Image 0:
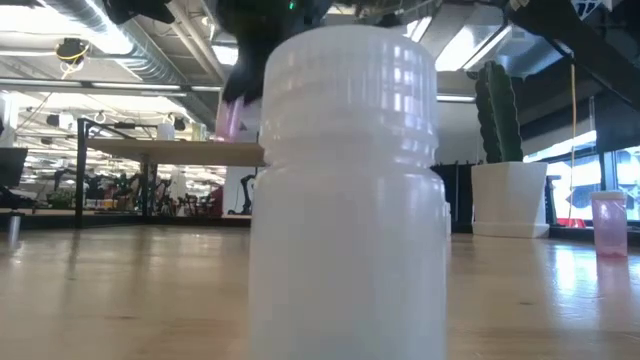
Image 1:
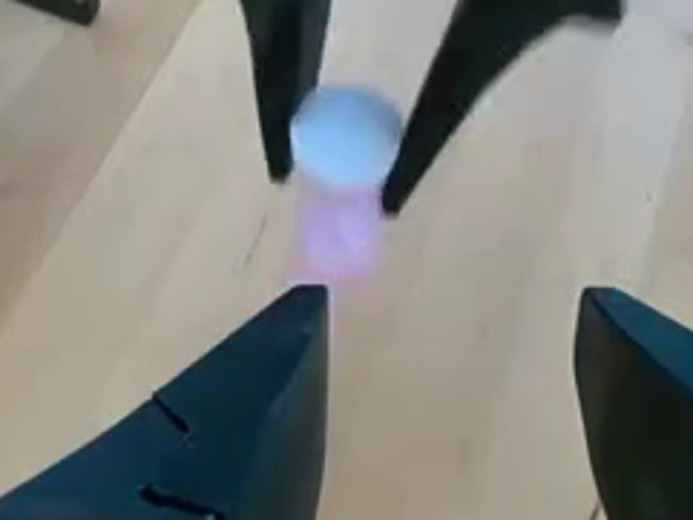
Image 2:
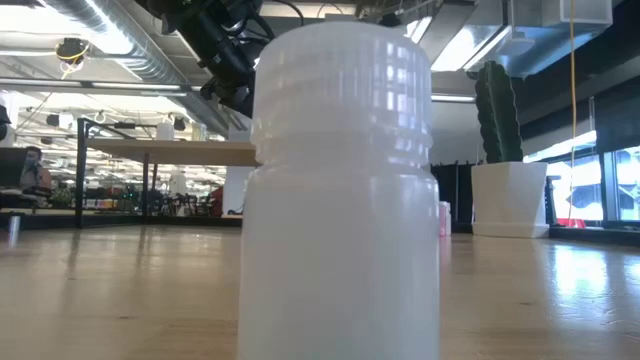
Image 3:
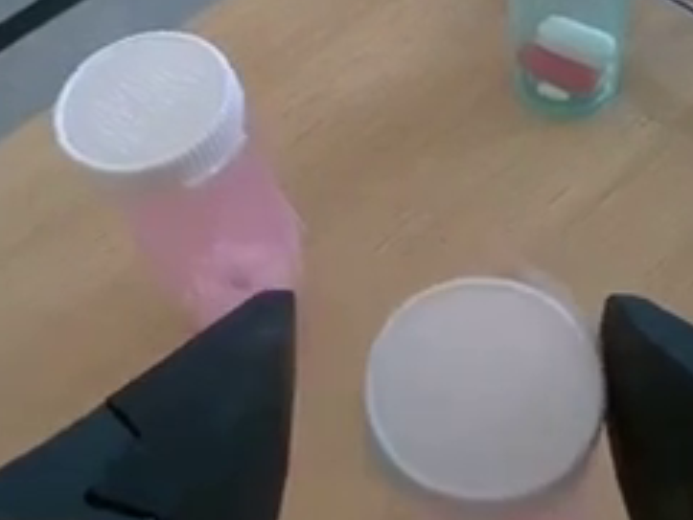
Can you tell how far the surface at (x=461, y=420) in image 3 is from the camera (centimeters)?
10.2

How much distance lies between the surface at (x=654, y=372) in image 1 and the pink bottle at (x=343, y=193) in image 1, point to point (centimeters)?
14.3

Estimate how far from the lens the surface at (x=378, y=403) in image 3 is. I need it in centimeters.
10.4

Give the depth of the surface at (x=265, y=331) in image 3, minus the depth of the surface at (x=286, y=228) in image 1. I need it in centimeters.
-30.4

